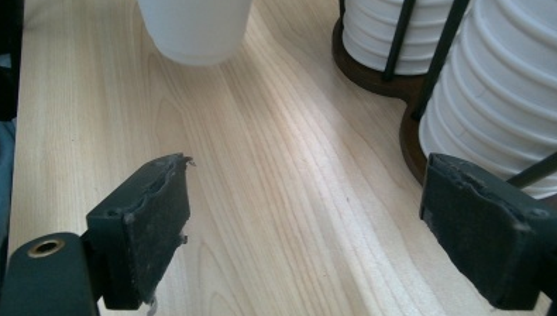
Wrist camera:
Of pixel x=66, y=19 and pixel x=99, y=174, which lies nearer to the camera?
It's pixel x=99, y=174.
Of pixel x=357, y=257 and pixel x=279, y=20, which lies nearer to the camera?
It's pixel x=357, y=257.
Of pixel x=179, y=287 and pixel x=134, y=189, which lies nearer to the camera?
It's pixel x=134, y=189.
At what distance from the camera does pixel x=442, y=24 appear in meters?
0.176 meters.
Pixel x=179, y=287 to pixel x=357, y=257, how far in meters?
Estimated: 0.104 meters.
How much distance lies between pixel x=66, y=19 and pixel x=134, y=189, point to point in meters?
Best guess: 0.352 meters.
